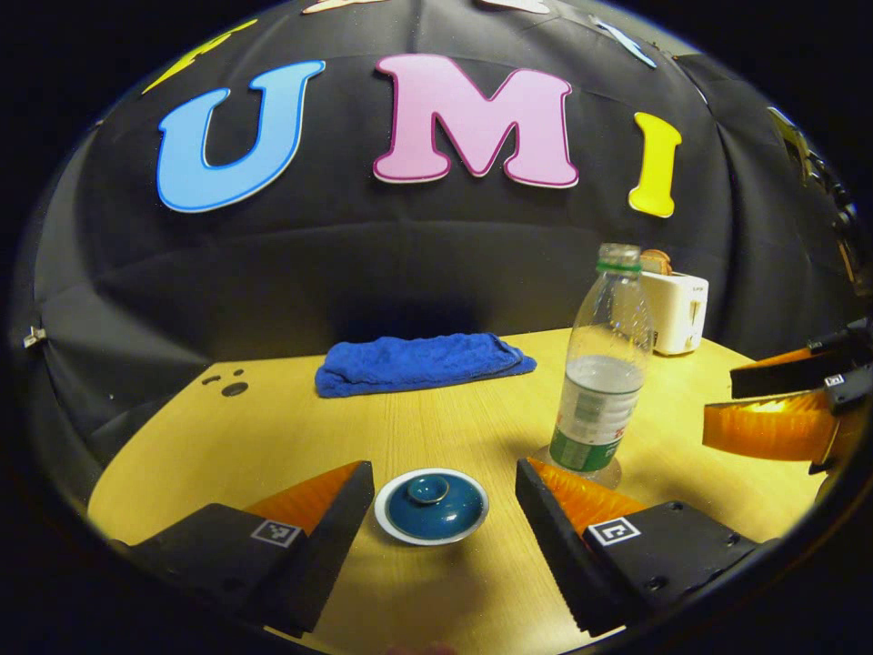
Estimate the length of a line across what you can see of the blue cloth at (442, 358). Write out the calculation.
Real span ~ 33.3 cm
Endpoints: (317, 371), (520, 351)
Apparent span = sqrt((520 - 317)**2 + (371 - 351)**2) = 204 px
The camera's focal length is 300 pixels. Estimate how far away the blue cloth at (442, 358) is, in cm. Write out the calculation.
Distance = focal length * real span / apparent span = 300 * 33.3 / 204 = 49.0 cm
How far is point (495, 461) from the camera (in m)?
0.271
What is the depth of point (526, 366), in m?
0.470
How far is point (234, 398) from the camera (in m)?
0.400
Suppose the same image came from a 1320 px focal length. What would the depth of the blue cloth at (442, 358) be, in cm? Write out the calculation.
Distance = focal length * real span / apparent span = 1320 * 33.3 / 204 = 215.5 cm
